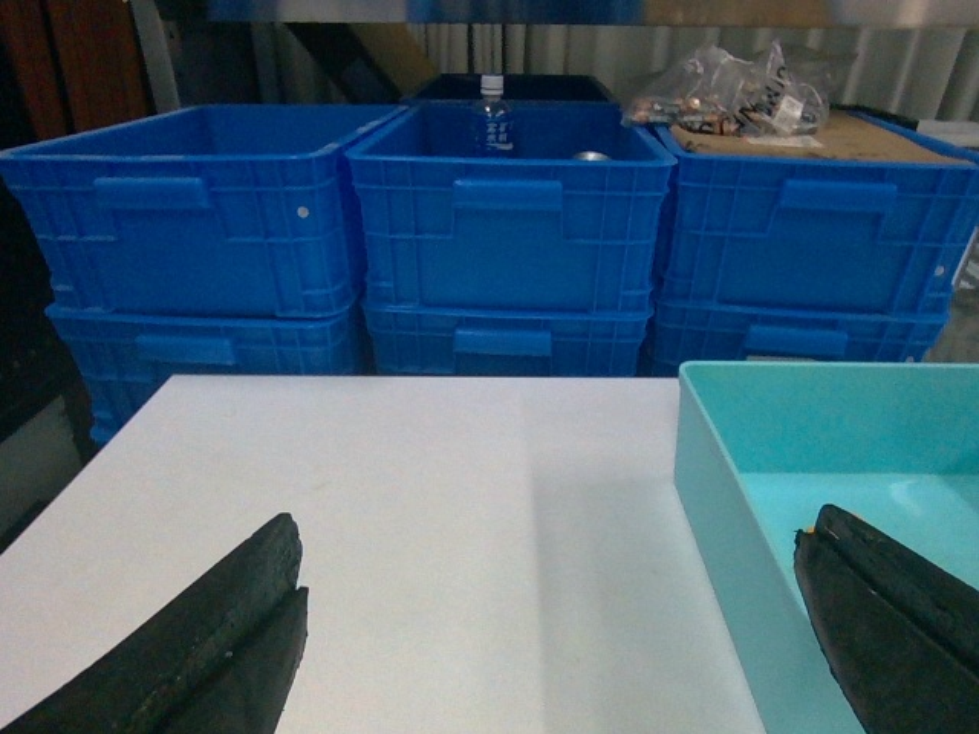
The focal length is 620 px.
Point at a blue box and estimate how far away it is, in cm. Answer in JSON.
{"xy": [219, 210], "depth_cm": 56.8}
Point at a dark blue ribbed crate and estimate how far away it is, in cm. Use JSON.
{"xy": [416, 340], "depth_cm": 67.8}
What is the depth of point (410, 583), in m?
0.404
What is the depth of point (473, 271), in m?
0.635
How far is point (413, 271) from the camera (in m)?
0.639
